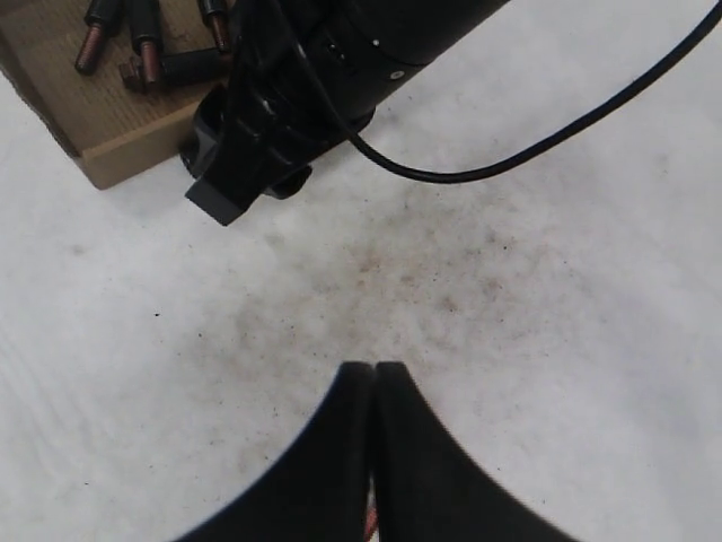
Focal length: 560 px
**Tell me the distance from the viewpoint to the box at x=102, y=113. Report lengths in centimetres. Leave out the unit.**
33.2

**Would you say the spot at x=574, y=212 lies more than 20 cm from where the camera is? (yes/no)**
Yes

**Which is closest to the camera between the spot at x=231, y=180 and the spot at x=414, y=238?**
spot at x=231, y=180

**Can you tell if the spot at x=663, y=283 is more than 20 cm away from the camera? (yes/no)**
Yes

**Quick one: depth of the spot at x=218, y=523, in centimetres? Leave out the unit.**
6.3

**What's the as-the-crow-flies distance from the box at x=102, y=113 to the spot at x=414, y=238, in centimetres? Leave out the unit.**
20.3

**Tell me if the spot at x=125, y=348 is nearer to the camera than 18 cm. (yes/no)**
No

**Let me know the depth of the spot at x=534, y=367. Report lengths in centimetres. Leave out the unit.**
34.9

